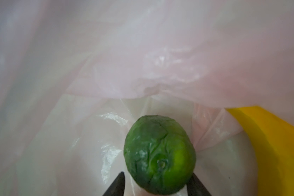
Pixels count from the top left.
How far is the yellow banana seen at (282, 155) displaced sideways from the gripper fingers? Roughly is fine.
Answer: Right 8 centimetres
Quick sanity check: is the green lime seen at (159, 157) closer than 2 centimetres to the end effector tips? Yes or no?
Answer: No
